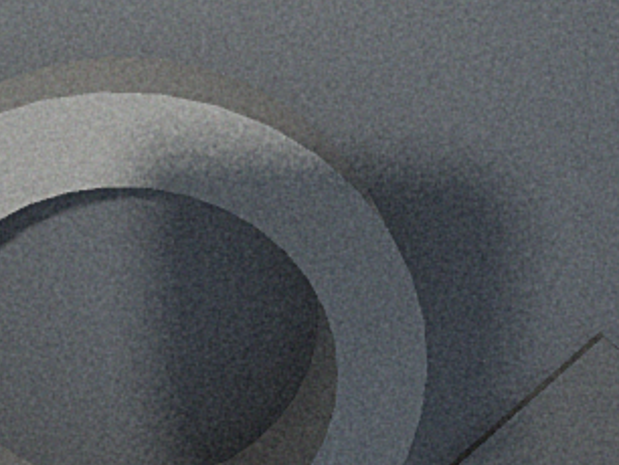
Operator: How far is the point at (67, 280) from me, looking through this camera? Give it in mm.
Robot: 204 millimetres
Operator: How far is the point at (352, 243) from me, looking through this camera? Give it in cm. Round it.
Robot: 18 centimetres
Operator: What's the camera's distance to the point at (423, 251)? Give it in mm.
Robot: 211 millimetres
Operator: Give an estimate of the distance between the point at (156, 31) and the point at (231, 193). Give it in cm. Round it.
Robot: 3 centimetres
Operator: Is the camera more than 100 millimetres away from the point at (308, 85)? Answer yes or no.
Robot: yes
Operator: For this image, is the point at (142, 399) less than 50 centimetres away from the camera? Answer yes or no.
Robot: yes
